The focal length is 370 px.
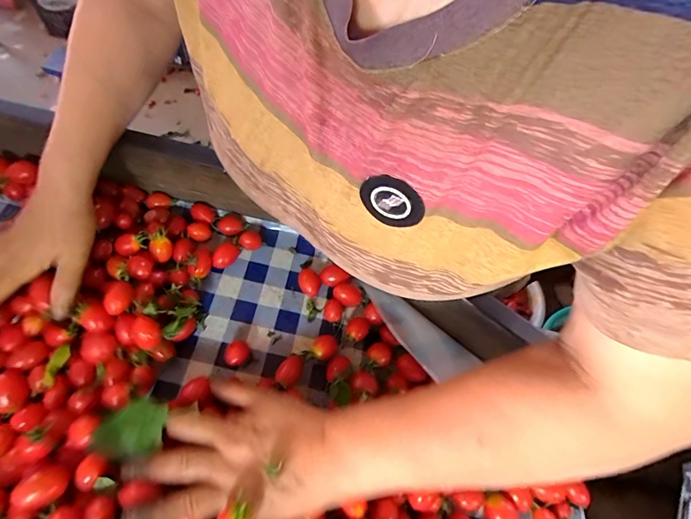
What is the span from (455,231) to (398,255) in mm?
40

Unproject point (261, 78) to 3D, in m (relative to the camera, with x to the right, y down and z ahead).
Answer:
(-0.050, -0.107, 0.212)

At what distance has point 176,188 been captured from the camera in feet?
1.384

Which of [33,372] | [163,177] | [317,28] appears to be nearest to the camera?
[317,28]

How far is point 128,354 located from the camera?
0.351 metres

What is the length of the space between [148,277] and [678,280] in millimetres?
399

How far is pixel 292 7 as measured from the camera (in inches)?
7.34

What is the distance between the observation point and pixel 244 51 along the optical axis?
20.8cm

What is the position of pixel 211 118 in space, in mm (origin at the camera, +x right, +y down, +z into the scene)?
(-98, -103, 261)

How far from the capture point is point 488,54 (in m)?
0.154

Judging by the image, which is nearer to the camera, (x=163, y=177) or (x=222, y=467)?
(x=222, y=467)

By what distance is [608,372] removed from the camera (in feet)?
0.697

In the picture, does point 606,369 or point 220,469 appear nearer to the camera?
point 606,369

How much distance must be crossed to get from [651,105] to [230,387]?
0.330 m

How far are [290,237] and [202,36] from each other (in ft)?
0.833

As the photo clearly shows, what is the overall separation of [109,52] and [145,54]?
30mm

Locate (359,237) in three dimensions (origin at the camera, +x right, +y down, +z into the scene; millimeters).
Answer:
(8, -14, 231)

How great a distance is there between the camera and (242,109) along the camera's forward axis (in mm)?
231

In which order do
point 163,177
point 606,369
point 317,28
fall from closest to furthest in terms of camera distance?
point 317,28 < point 606,369 < point 163,177

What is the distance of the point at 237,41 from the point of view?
208 millimetres

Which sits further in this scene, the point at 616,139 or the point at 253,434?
the point at 253,434

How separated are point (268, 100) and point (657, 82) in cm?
17.7

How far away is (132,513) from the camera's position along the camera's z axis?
26.4 cm
